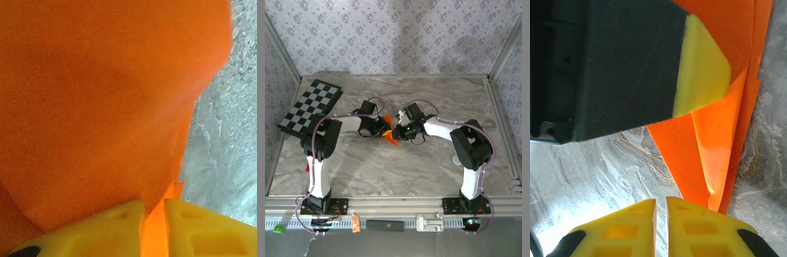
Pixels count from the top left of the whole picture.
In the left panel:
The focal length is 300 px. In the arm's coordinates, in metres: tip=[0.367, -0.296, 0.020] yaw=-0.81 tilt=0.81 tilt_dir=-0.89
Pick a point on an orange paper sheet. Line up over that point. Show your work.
Orange paper sheet: at (68, 56)
Going straight down, the gripper lands at: (147, 211)
Gap right in the picture ≈ -0.020 m
Gap up in the picture ≈ 0.058 m
Picture right, in the arm's axes = (cos(yaw), sin(yaw)) = (cos(-0.81), sin(-0.81)) = (0.689, -0.724)
Picture up, in the arm's axes = (-sin(yaw), cos(yaw)) = (0.724, 0.689)
Move = gap right * picture right + gap up * picture up = -0.020 * (0.689, -0.724) + 0.058 * (0.724, 0.689) = (0.028, 0.054) m
Goal = tip + move = (0.367, -0.296) + (0.028, 0.054) = (0.395, -0.242) m
Length of the move = sqrt(0.028^2 + 0.054^2) = 0.061 m
Lined up before the move (within 0.02 m)? 0.061 >= 0.02, so no
